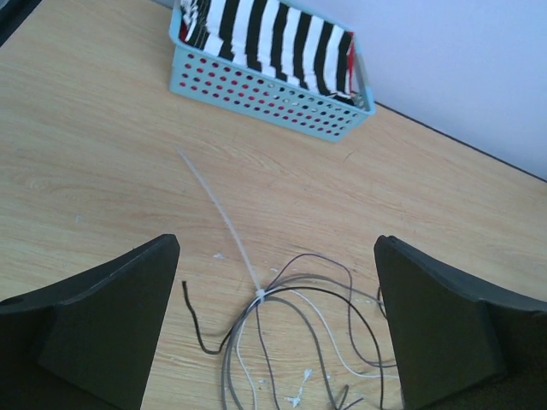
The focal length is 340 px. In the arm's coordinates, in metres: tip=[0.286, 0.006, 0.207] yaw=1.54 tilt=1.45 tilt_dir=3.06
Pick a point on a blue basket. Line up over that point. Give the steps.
Blue basket: at (203, 77)
Spot straight below the gripper: (177, 334)
Error right in the image ≈ -0.023 m, ignoring height (the point only appears right of the landing spot because of the viewpoint)
Error up in the image ≈ 0.291 m
Image right, in the arm's axes = (cos(yaw), sin(yaw)) = (cos(1.54), sin(1.54)) = (0.031, 1.000)
Image up, in the arm's axes = (-sin(yaw), cos(yaw)) = (-1.000, 0.031)
Move = error right · image right + error up · image up = -0.023 · (0.031, 1.000) + 0.291 · (-1.000, 0.031) = (-0.292, -0.014) m
Target = tip + move = (0.286, 0.006) + (-0.292, -0.014) = (-0.006, -0.008) m
Length of the move = √((-0.292)² + (-0.014)²) = 0.292 m
Already lined up (within 0.02 m)? 0.292 ≥ 0.02, so no
